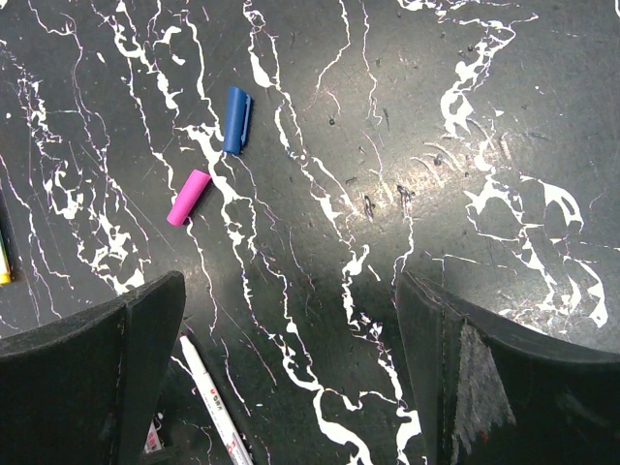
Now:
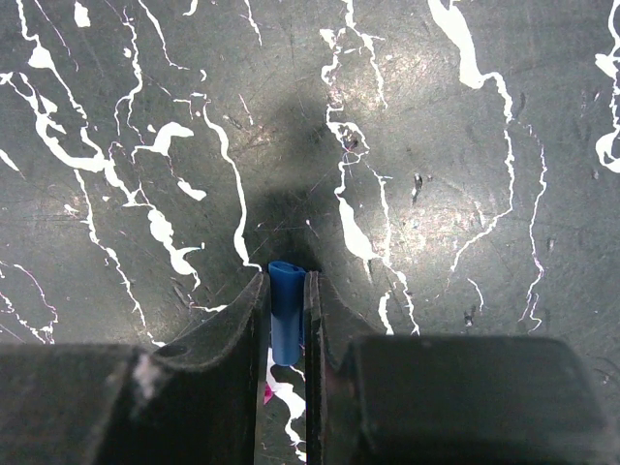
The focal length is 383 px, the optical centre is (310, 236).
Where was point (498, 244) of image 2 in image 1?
[344, 67]
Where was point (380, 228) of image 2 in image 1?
[273, 66]
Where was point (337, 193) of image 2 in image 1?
[249, 50]
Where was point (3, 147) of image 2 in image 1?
[100, 52]
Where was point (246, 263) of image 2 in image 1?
[202, 98]
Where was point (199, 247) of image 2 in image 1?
[180, 91]
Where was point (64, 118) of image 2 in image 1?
[126, 33]
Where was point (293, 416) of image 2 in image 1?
[226, 202]
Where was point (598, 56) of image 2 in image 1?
out of view
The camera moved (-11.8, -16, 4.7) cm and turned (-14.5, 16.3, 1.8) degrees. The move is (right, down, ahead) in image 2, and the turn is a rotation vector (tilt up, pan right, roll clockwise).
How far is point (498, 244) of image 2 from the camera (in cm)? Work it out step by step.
In image 1: (344, 67)
Lens distortion: small
Corrected for the turn = (344, 67) rotated by (14.5, -16.3, -1.8) degrees = (222, -71)
Shift in y = -71 − 244 = -315 px
Pixels from centre = -71 − 236 = -307 px
Depth = (focal length × move down − pixels from centre × move ahead) / shift = (383 × (-16) − (-307) × 4.7) / (-315) = (-6128 − (-1442.9)) / (-315) = -4685.1 / (-315) = 14.9 cm
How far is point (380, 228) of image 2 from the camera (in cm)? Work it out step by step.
In image 1: (273, 66)
Lens distortion: small
Corrected for the turn = (273, 66) rotated by (14.5, -16.3, -1.8) degrees = (130, -87)
Shift in y = -87 − 228 = -315 px
Pixels from centre = -87 − 236 = -323 px
Depth = (focal length × move down − pixels from centre × move ahead) / shift = (383 × (-16) − (-323) × 4.7) / (-315) = (-6128 − (-1518.1)) / (-315) = -4609.9 / (-315) = 14.6 cm
